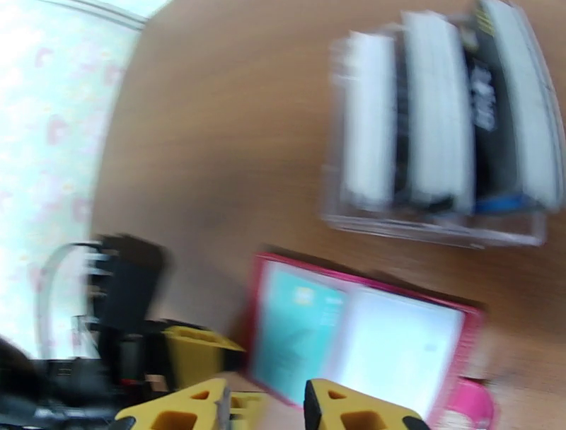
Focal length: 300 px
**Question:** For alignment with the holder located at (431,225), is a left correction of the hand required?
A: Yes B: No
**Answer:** B

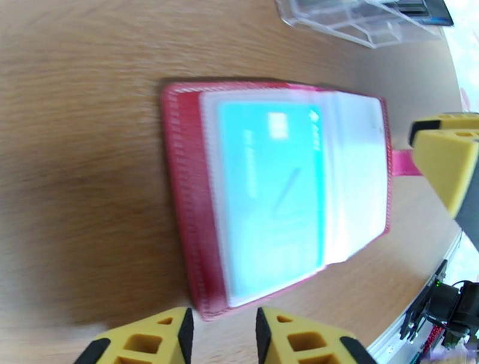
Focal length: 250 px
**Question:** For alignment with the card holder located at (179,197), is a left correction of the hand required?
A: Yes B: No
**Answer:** A

